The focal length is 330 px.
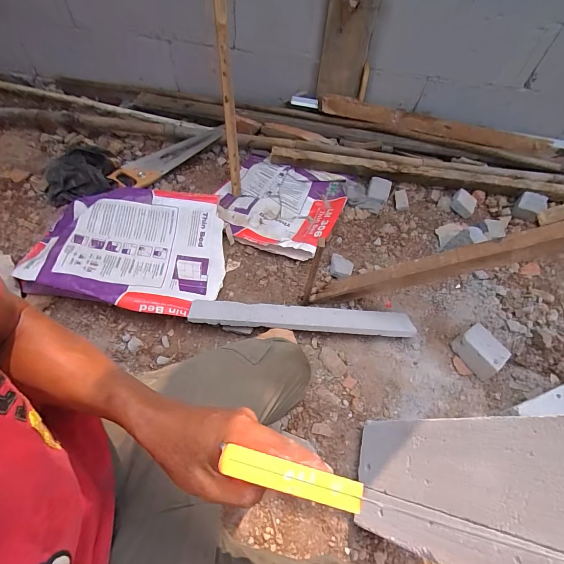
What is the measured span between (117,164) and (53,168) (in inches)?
7.30

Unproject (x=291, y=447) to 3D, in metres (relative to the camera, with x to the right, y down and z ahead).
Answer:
(0.008, 0.140, 0.276)

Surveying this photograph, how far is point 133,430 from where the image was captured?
30.0 centimetres

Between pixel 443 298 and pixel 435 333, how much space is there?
0.127 m

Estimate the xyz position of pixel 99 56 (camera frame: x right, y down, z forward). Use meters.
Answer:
(-0.711, -0.879, 1.276)

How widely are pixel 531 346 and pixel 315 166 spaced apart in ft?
2.876

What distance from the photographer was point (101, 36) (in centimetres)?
121.4

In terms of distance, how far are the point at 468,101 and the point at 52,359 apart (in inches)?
59.43

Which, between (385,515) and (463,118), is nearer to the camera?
(385,515)

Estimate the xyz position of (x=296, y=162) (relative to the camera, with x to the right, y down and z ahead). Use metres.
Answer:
(0.052, -0.432, 1.185)

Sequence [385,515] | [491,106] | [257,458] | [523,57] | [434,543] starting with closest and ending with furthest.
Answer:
[257,458]
[434,543]
[385,515]
[523,57]
[491,106]

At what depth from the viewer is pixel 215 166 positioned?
121.3cm

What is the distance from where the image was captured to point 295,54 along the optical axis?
3.756 feet

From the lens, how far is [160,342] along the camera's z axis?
84.5 cm

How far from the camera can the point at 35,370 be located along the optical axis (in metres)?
0.342

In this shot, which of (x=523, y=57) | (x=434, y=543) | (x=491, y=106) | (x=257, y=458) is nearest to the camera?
(x=257, y=458)

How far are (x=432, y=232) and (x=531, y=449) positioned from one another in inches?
32.99

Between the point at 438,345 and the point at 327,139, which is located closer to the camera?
the point at 438,345

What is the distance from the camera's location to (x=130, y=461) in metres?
0.431

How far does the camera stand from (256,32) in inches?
44.00

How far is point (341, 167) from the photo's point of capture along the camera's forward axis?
117.4 cm

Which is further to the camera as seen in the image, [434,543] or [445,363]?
[445,363]

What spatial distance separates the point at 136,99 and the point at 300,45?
703 mm
